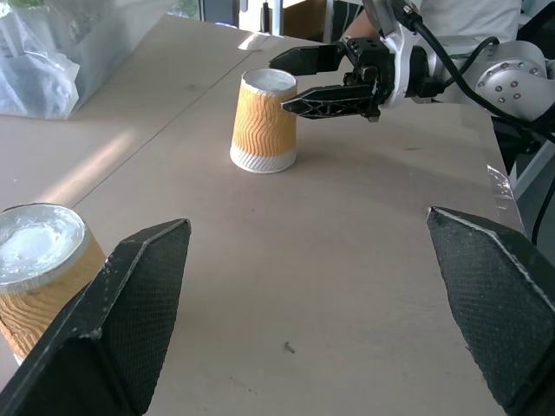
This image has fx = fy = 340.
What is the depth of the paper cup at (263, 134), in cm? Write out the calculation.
Physical size: about 9.9 cm
Opposite edges: (263, 68), (263, 172)
Size in pixels = 172 - 68 = 104 px
Depth = focal length * physical size / size in pixels = 340 * 9.9 / 104 = 32.4 cm
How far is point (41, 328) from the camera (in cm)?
16.2
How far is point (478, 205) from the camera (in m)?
0.34
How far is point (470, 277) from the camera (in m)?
0.08
